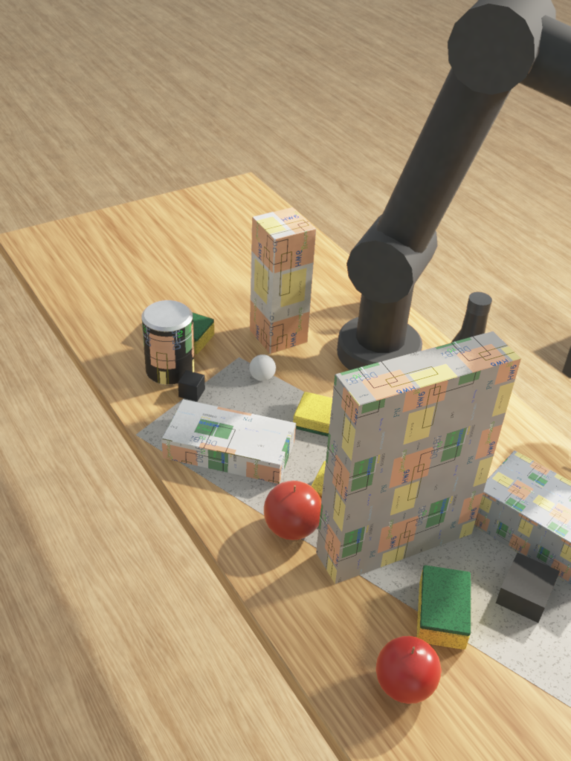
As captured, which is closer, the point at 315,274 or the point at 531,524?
the point at 531,524

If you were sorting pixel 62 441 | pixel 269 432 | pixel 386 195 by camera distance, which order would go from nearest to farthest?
1. pixel 269 432
2. pixel 62 441
3. pixel 386 195

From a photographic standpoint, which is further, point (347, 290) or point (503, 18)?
point (347, 290)

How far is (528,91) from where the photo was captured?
4.163 meters

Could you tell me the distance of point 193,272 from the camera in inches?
61.22

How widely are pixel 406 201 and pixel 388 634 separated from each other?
1.835ft

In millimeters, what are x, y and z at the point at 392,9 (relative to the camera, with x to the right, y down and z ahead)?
(606, -2109, 4982)

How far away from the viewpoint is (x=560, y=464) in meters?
1.231

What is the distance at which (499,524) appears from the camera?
3.622 feet

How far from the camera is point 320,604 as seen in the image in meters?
1.037

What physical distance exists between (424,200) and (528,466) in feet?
1.226

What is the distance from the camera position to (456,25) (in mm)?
995

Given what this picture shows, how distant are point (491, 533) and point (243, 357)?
48.0 cm

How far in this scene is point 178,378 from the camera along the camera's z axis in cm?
131.3

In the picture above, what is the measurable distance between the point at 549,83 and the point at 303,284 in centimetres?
46.8

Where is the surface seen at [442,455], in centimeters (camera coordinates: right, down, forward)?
(17.7, 8.5, 98.8)

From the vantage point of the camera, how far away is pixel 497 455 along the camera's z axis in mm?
1239
